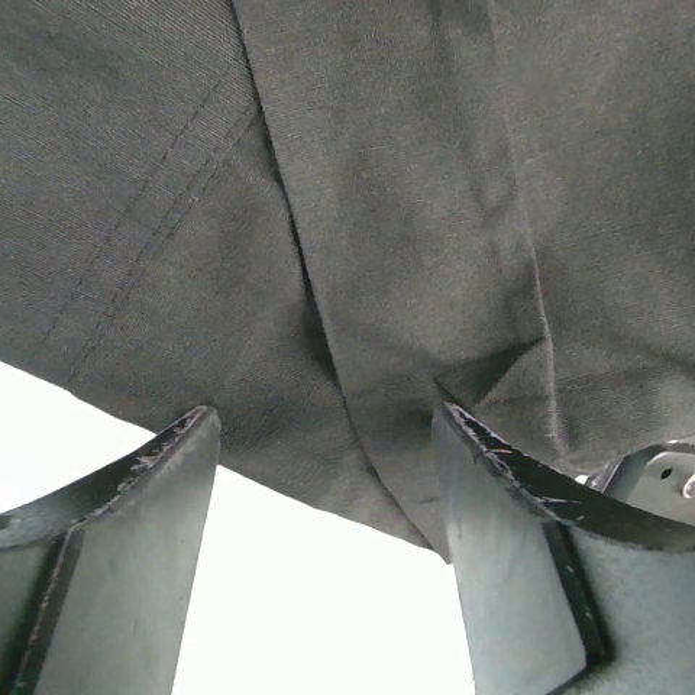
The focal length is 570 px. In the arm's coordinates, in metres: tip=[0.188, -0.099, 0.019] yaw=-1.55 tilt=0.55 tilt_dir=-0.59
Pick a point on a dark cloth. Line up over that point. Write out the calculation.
Dark cloth: at (316, 217)
Spot straight below the gripper: (308, 397)
Offset right in the image ≈ 0.000 m
Offset up in the image ≈ 0.053 m
Image right, in the arm's axes = (cos(yaw), sin(yaw)) = (cos(-1.55), sin(-1.55)) = (0.021, -1.000)
Image up, in the arm's axes = (-sin(yaw), cos(yaw)) = (1.000, 0.021)
Move = offset right * image right + offset up * image up = 0.000 * (0.021, -1.000) + 0.053 * (1.000, 0.021) = (0.053, 0.001) m
Target = tip + move = (0.188, -0.099) + (0.053, 0.001) = (0.241, -0.098) m
Distance to move = sqrt(0.053^2 + 0.001^2) = 0.053 m
Lined up to begin with (within 0.02 m)? 0.053 >= 0.02, so no
